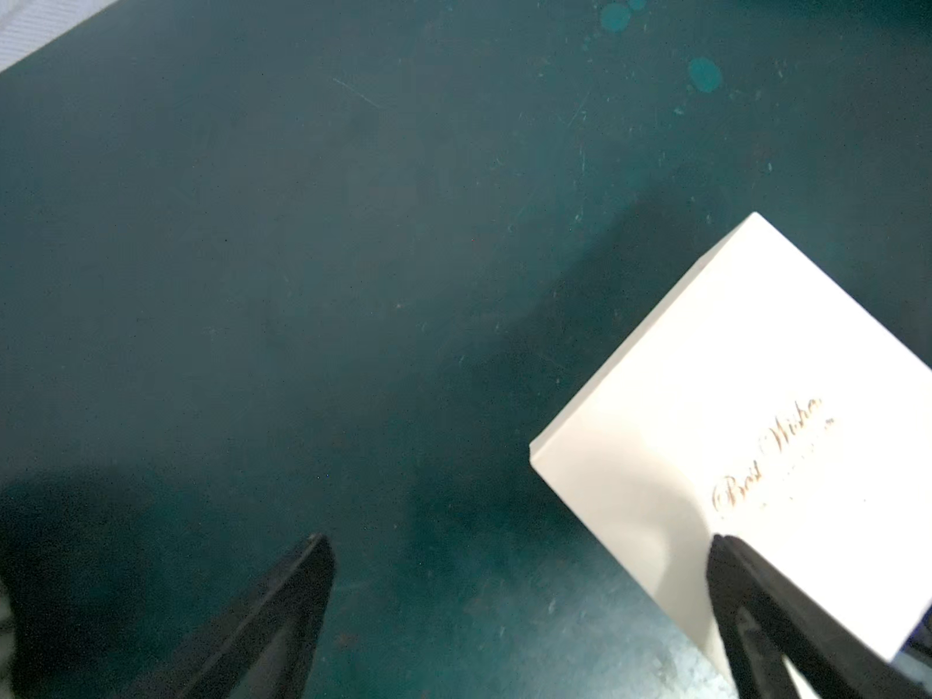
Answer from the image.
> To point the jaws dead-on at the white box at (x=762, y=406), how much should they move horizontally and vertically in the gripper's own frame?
5.9 cm to the right, 3.0 cm up
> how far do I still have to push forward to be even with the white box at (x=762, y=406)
~1.8 cm
